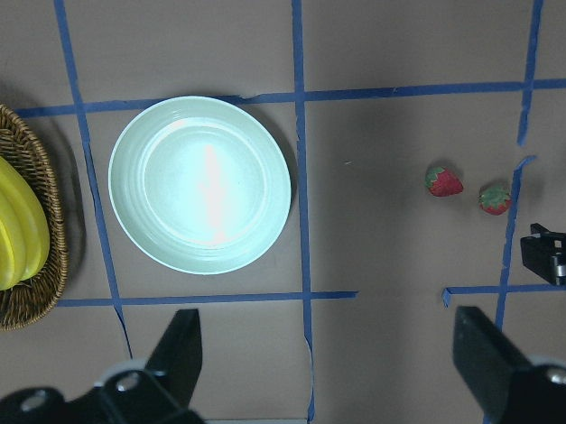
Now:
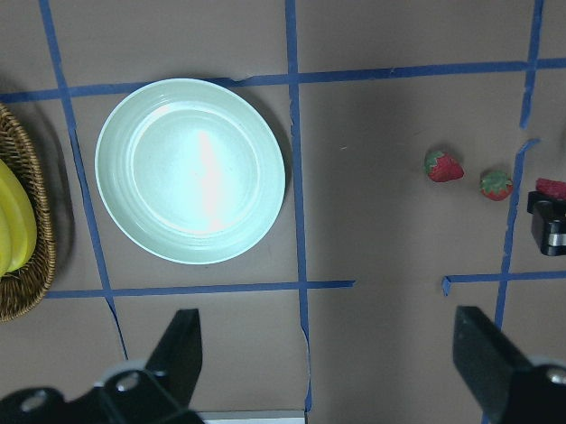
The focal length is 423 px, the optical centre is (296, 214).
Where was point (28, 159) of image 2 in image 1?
[44, 171]
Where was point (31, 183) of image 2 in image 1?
[45, 195]
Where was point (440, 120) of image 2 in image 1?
[440, 137]
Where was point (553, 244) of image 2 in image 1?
moved
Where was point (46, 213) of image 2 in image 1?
[60, 224]
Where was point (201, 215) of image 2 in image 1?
[209, 226]
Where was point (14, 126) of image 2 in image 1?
[32, 140]
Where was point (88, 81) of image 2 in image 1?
[102, 98]
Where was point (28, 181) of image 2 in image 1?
[43, 193]
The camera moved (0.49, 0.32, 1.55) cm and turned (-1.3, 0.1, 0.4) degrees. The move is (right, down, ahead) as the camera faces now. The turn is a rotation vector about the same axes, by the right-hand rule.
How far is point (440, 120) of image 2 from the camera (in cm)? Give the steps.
Same point in image 1: (440, 137)
Lens distortion: small
Corrected for the turn = (440, 137) rotated by (1.3, -0.1, -0.4) degrees = (439, 126)
Disparity in y = 126 - 120 = 6 px, too small to triangulate
Estimated depth ≈ 43.9 cm
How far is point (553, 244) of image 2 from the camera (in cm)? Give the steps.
Same point in image 1: it moved, so can't triangulate
Estimated depth ≈ 30.8 cm
